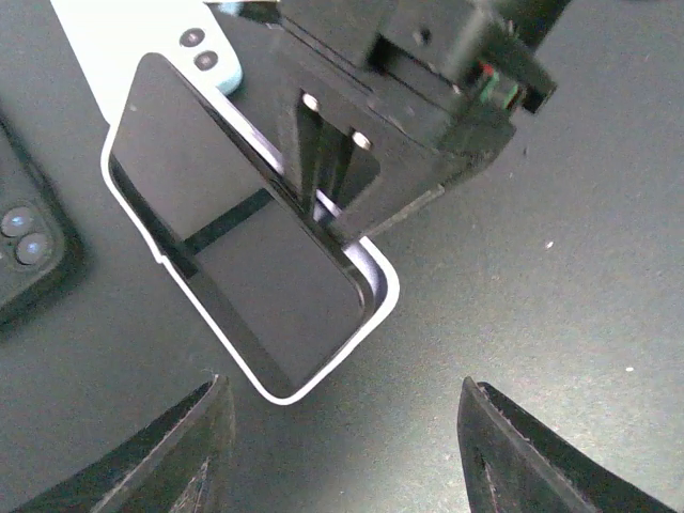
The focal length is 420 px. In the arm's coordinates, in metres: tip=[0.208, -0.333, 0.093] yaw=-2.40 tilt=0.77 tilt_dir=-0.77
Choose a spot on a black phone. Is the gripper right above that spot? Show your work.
Black phone: pixel (276, 289)
Where the gripper would land: (358, 402)
Error right in the image: about -0.027 m
Error up in the image: about 0.038 m
Image right, in the arm's axes = (cos(yaw), sin(yaw)) = (cos(-2.40), sin(-2.40)) = (-0.737, -0.675)
Image up, in the arm's axes = (-sin(yaw), cos(yaw)) = (0.675, -0.737)
Move = error right * image right + error up * image up = -0.027 * (-0.737, -0.675) + 0.038 * (0.675, -0.737) = (0.046, -0.010) m
New position = tip + move = (0.208, -0.333) + (0.046, -0.010) = (0.254, -0.343) m
Length of the move = sqrt(0.046^2 + (-0.010)^2) = 0.047 m
Lined up (within 0.02 m)? 0.047 >= 0.02, so no
